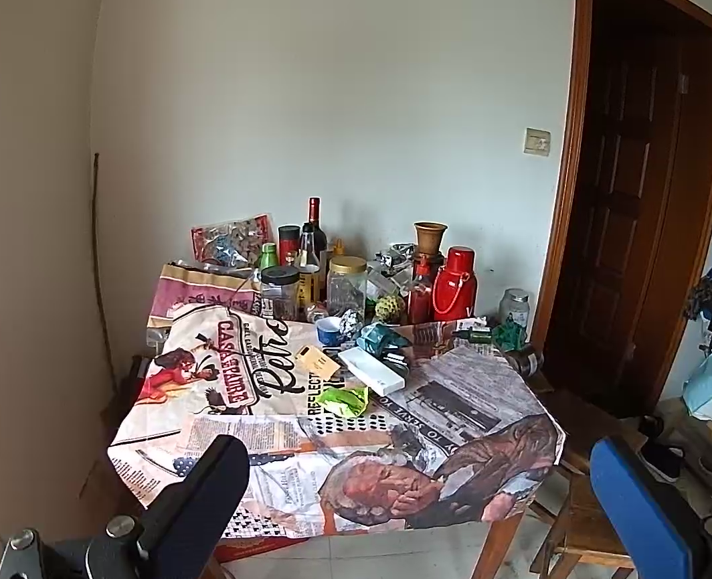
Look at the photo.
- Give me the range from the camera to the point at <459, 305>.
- Approximately 96.2 centimeters.
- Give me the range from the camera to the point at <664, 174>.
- Close to 149.2 centimeters.
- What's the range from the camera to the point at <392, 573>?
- Estimated at 104.2 centimeters.
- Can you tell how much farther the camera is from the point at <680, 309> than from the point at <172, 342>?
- It's 62.6 centimeters deeper.
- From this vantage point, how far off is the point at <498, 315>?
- Around 137.5 centimeters.
